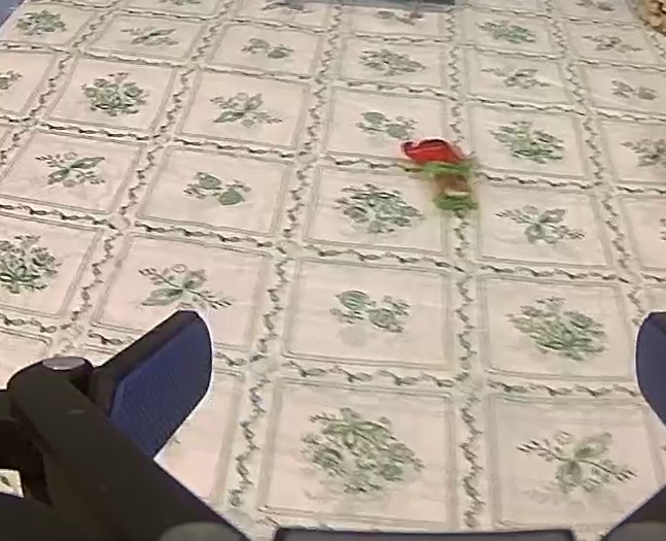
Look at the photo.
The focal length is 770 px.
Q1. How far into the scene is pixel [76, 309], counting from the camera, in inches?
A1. Close to 15.5 inches.

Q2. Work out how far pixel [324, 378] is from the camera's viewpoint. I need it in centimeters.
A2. It's roughly 37.5 centimeters from the lens.

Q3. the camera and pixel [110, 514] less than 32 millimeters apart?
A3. no

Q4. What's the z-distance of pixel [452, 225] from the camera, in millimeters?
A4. About 463 millimeters from the camera.

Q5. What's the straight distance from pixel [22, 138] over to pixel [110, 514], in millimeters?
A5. I'd say 477 millimeters.

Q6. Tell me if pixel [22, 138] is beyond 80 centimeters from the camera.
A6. no

